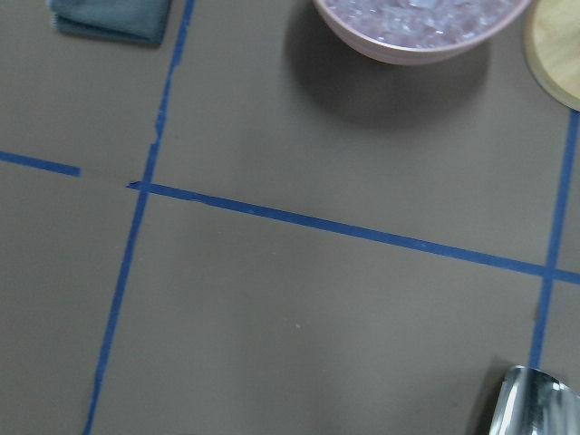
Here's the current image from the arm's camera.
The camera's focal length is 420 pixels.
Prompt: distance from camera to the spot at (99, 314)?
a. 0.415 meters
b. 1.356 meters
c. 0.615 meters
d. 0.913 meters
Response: a

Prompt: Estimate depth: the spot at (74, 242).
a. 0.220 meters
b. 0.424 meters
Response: b

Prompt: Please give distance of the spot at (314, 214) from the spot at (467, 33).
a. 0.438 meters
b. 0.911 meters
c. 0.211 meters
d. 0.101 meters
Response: c

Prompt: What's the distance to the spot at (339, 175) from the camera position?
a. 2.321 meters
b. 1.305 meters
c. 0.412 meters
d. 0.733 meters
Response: c

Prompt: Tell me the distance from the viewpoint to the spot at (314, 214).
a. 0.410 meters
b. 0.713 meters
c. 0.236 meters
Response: a

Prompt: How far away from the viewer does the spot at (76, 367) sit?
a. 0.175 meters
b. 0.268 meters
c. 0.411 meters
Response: c

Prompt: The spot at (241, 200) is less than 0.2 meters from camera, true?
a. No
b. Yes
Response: a

